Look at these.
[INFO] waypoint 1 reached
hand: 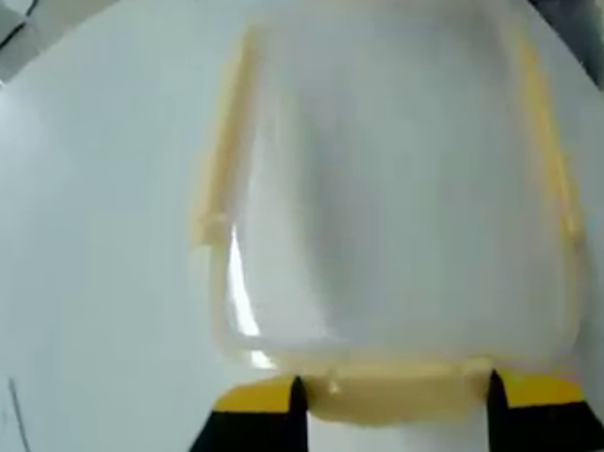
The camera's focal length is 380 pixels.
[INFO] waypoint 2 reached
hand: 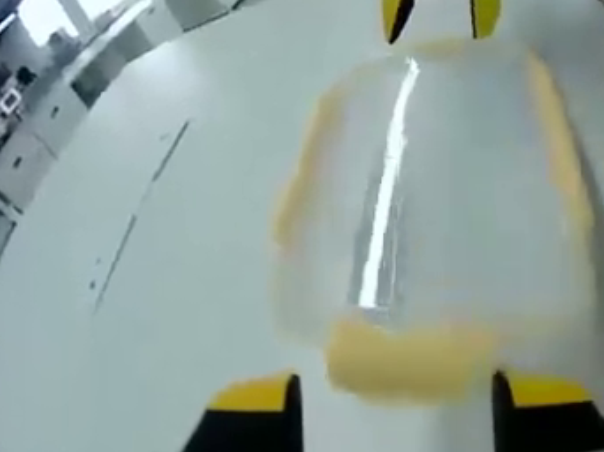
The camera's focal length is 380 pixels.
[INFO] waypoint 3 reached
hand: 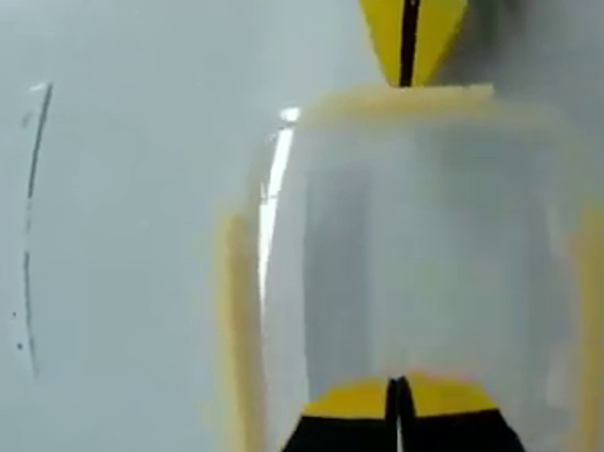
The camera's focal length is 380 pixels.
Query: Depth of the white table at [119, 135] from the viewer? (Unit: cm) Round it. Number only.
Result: 26
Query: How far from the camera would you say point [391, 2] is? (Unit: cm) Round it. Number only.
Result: 13
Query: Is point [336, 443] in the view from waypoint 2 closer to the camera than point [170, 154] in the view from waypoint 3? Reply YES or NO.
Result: YES
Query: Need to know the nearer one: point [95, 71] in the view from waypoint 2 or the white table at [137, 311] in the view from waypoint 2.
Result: white table at [137, 311] in the view from waypoint 2
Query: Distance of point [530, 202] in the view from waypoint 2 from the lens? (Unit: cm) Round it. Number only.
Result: 21
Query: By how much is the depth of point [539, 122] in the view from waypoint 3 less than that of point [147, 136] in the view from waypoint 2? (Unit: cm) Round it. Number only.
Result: 37
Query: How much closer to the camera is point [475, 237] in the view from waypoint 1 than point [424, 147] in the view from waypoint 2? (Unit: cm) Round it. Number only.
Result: 10
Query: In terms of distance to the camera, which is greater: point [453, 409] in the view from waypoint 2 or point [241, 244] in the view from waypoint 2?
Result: point [241, 244] in the view from waypoint 2
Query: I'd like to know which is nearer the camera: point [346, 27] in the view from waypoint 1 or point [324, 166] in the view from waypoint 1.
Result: point [324, 166] in the view from waypoint 1
